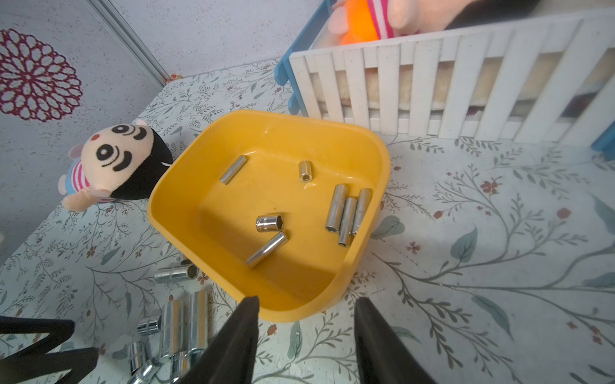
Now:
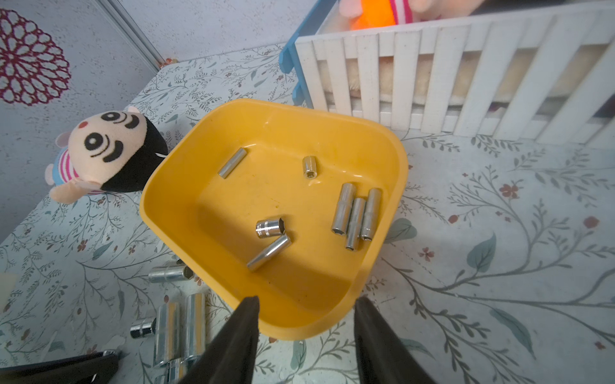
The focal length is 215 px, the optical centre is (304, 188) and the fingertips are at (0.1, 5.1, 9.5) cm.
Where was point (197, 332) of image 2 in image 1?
[200, 327]
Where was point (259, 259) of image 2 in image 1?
[257, 256]
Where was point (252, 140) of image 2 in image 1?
[252, 147]
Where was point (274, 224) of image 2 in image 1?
[272, 221]
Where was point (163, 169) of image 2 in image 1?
[168, 176]
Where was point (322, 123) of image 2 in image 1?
[316, 130]
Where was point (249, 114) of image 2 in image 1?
[249, 124]
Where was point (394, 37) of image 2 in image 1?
[377, 51]
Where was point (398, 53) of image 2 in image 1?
[381, 65]
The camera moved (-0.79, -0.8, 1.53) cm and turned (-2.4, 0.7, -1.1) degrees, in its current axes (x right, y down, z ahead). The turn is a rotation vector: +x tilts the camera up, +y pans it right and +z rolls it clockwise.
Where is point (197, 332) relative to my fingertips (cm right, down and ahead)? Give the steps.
In image 1: (200, 327)
Lens distortion: small
With the camera's turn undone = (200, 327) rotated by (2.4, -0.7, 1.1) degrees = (197, 313)
Parallax in y = 313 - 332 = -19 px
Pixels from centre = 313 - 188 = 125 px
Depth = (focal length * move down - pixels from centre * move ahead) / parallax = (215 * (-0.8) - 125 * 1.53) / (-19) = (-172 - 191.25) / (-19) = -363.25 / (-19) = 19.1 cm
Right of the camera ≈ -9.5 cm
Down from the camera ≈ 12.0 cm
From the fingertips = (right, down, depth) - fingertips = (-9.5, 12.0, 19.1) - (0.1, 5.1, 9.5) = (-9.6, 6.9, 9.6) cm
Between the fingers? no
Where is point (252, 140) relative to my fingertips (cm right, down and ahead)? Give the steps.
In image 1: (252, 147)
Lens distortion: small
With the camera's turn undone = (252, 147) rotated by (2.4, -0.7, 1.1) degrees = (250, 136)
Parallax in y = 136 - 140 = -4 px, too small to triangulate
Estimated depth ≈ 30.5 cm
Right of the camera ≈ -7.3 cm
Down from the camera ≈ -6.4 cm
From the fingertips = (right, down, depth) - fingertips = (-7.3, -6.4, 30.5) - (0.1, 5.1, 9.5) = (-7.4, -11.5, 21.0) cm
Between the fingers? no
